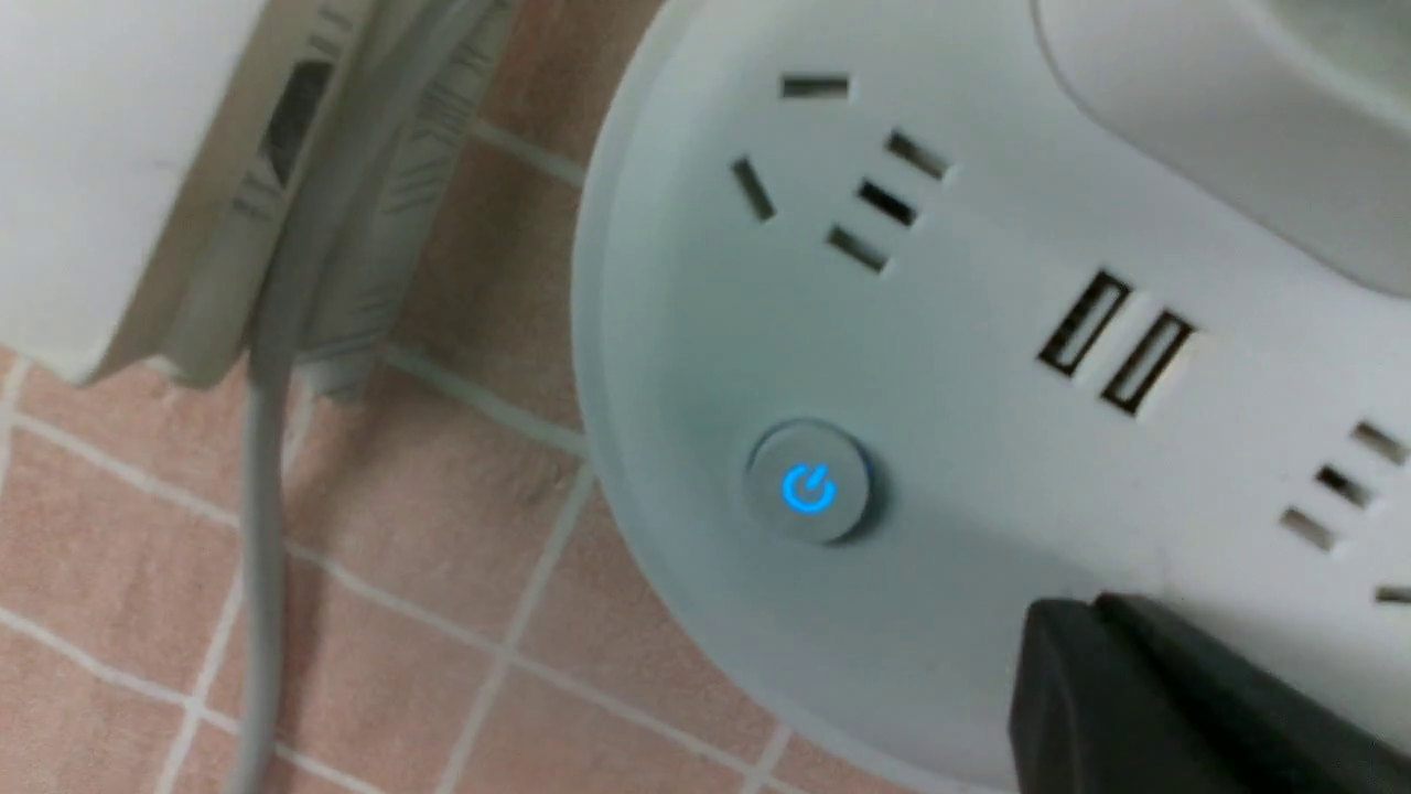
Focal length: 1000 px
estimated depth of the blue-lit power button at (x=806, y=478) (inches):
4.9
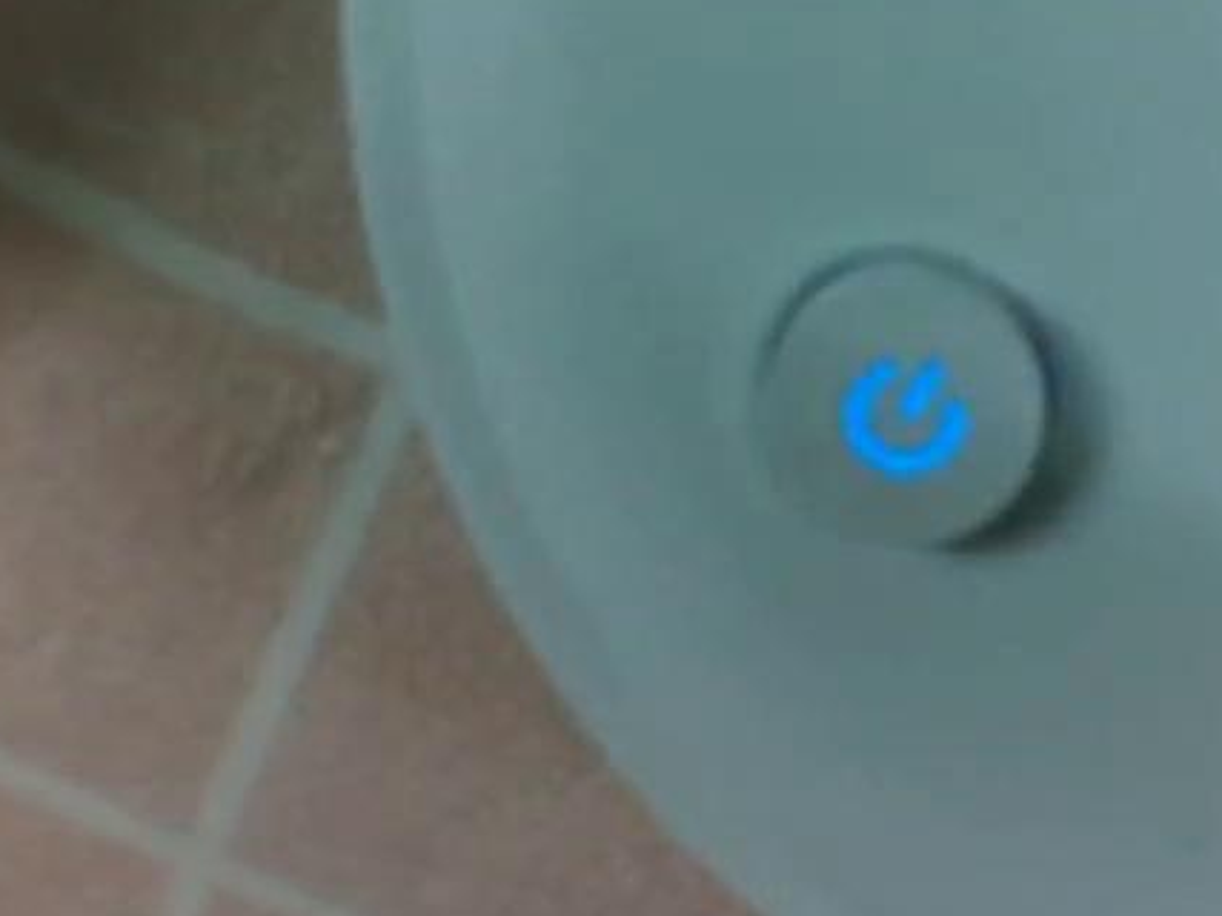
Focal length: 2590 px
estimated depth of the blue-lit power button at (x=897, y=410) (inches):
5.3
